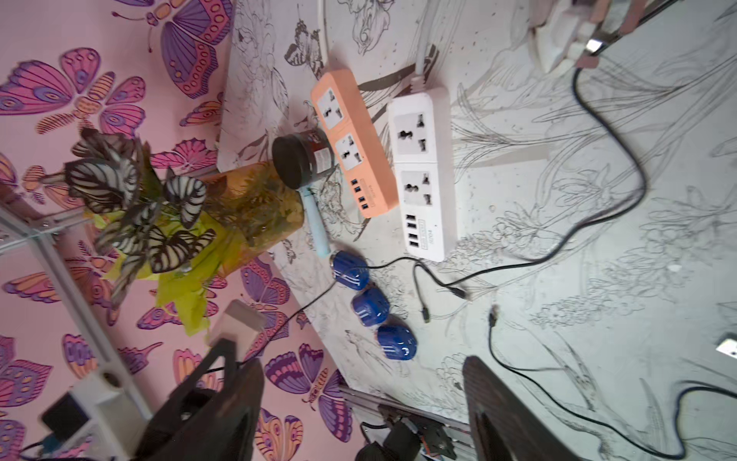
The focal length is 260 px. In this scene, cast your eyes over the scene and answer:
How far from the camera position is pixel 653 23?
0.143 metres

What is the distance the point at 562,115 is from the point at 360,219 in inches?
10.28

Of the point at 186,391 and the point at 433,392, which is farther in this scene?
the point at 433,392

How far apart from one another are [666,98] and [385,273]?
32.1 centimetres

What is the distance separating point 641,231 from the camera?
7.15 inches

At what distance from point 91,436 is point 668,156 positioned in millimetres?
467

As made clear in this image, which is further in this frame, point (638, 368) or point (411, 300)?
point (411, 300)

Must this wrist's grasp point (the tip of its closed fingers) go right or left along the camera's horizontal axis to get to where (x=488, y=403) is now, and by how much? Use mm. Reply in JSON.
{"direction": "right", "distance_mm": 38}

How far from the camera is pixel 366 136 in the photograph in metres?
0.295

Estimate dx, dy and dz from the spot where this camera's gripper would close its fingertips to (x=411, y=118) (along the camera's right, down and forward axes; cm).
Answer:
(4.4, -14.0, 13.6)

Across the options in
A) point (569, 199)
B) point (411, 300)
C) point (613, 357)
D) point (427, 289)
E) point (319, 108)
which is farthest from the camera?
point (411, 300)

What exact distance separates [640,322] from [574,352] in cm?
6.4

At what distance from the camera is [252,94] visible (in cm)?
45.6

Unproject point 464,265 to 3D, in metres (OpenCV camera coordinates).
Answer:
(0.117, 0.042, 0.295)

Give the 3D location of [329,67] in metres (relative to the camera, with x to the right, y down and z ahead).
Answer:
(-0.038, -0.172, 0.301)

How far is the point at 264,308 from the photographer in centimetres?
78.0

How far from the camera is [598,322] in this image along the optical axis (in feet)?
0.738

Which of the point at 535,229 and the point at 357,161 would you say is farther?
the point at 357,161

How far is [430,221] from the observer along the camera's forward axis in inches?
10.43

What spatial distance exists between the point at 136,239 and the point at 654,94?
0.446m

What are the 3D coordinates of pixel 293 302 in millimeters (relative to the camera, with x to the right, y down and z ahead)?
(-219, 228, 828)

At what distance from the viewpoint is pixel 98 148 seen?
0.290m

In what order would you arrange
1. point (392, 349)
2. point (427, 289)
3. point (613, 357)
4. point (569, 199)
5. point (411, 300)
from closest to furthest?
point (569, 199) → point (613, 357) → point (427, 289) → point (411, 300) → point (392, 349)

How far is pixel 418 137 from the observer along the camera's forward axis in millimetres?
235

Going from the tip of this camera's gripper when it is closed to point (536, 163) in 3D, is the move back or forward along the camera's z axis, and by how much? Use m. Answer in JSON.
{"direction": "forward", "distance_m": 0.112}

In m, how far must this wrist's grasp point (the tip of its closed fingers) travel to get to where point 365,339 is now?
0.482

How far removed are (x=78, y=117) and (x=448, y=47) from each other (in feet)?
1.967
